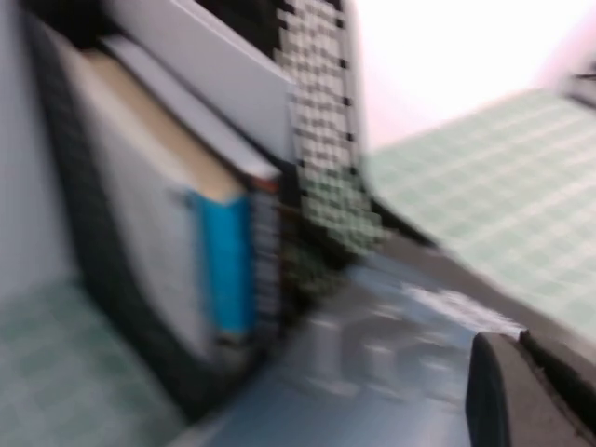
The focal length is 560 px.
How far into the scene is pixel column 548, row 237, counting from the camera (millimetres)? Number only.
698
Compared with pixel column 111, row 57, is pixel column 236, row 83 closer to the camera? (yes/no)
Yes.
Can you tell how far pixel column 375, row 24 is from the camera (millimetres)? Number only.
715
What depth does the camera see pixel column 189, row 341 at (millimetres)? Number only.
399
Not the pixel distance, the real one: how far is pixel column 111, row 57 from pixel column 197, row 84 (millimetres)? Number only.
85
What distance is there between pixel column 236, row 83 and pixel column 375, row 24 (millimetres)? Number only.
474
Distance, pixel column 548, row 237 to pixel column 106, row 143 (millimetres)? Number only.
557
